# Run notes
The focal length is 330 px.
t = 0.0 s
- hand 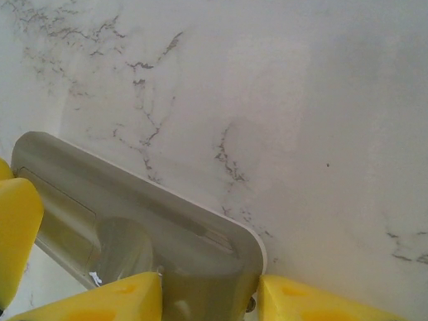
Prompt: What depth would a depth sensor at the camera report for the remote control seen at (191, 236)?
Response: Approximately 3.8 in.

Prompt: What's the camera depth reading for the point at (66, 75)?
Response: Approximately 6.4 in.

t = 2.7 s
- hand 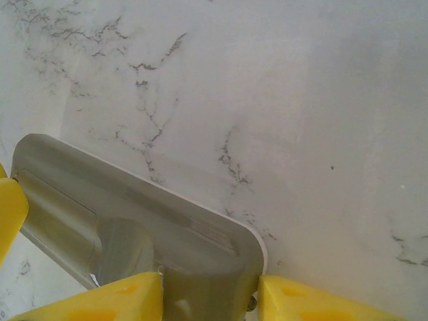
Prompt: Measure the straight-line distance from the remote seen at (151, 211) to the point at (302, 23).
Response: Approximately 2.8 in.

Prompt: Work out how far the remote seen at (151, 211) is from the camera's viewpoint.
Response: Approximately 4.1 in.

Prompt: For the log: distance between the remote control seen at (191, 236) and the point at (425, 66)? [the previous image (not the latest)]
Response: Approximately 2.9 in.

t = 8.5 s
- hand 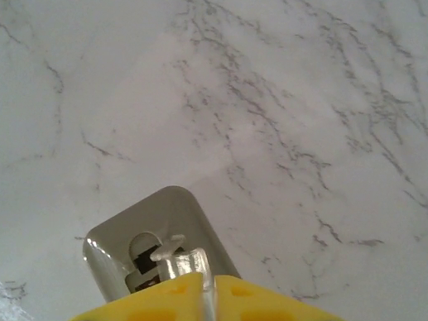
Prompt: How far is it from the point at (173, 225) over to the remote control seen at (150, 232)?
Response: Approximately 0.4 in.

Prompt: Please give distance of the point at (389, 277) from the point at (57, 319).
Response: Approximately 5.6 in.

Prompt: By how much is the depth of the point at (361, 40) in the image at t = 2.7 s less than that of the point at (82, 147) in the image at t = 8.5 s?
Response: 2.4 in.

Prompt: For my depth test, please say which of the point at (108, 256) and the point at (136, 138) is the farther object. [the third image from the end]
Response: The point at (136, 138).

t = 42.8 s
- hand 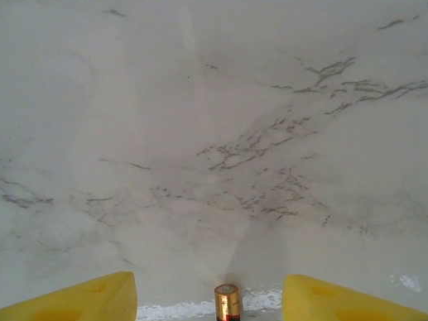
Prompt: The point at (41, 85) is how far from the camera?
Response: Approximately 6.1 in.

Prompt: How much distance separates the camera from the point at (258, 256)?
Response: Approximately 5.5 in.

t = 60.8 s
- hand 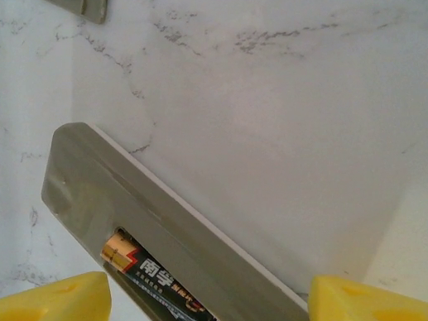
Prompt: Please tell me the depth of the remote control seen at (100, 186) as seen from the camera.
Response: Approximately 4.7 in.

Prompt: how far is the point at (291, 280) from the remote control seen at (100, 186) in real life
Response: Approximately 3.0 in.

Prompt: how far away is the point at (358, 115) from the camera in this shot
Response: Approximately 3.5 in.

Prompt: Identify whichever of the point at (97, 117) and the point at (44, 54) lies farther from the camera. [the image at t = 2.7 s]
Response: The point at (44, 54).

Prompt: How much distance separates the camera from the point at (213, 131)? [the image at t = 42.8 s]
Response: Approximately 5.5 in.

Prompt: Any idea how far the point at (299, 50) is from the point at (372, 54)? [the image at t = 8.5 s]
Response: Approximately 1.3 in.

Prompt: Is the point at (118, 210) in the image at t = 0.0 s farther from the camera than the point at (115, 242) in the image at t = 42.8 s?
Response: No.

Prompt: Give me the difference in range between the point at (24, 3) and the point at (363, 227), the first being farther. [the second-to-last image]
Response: Approximately 1.0 in.

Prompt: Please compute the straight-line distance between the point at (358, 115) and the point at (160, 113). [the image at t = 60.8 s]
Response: Approximately 2.8 in.

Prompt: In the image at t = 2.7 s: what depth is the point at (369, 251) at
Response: Approximately 3.2 in.

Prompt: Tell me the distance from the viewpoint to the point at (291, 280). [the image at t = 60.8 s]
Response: Approximately 4.2 in.

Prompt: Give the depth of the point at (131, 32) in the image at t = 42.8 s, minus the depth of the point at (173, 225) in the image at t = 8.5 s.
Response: 1.0 in.

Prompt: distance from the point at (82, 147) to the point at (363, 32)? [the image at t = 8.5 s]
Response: Approximately 5.6 in.

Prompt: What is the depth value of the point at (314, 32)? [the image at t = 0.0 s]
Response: Approximately 3.6 in.

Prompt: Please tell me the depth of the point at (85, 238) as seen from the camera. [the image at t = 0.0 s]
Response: Approximately 4.5 in.

